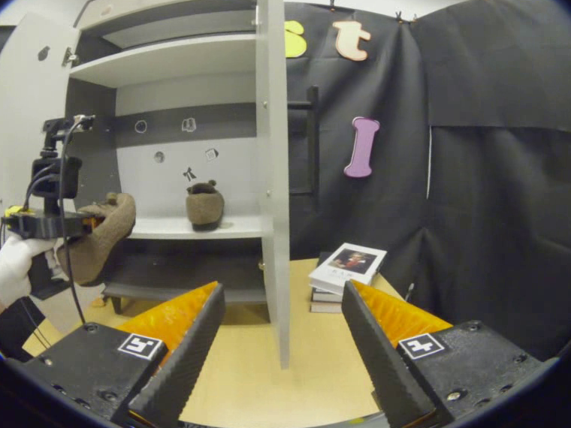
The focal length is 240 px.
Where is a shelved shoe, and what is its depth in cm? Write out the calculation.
Pixel: (203, 204)
Edge pixels: (185, 207), (224, 204)
Apparent span = √((224 - 185)² + (207 - 204)²) = 39 px
True span ≈ 8.5 cm
Depth = focal length · true span / apparent span = 240 · 8.5 / 39 = 52.3 cm
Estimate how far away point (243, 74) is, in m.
0.663
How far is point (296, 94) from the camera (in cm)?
94.3
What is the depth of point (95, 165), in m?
0.524
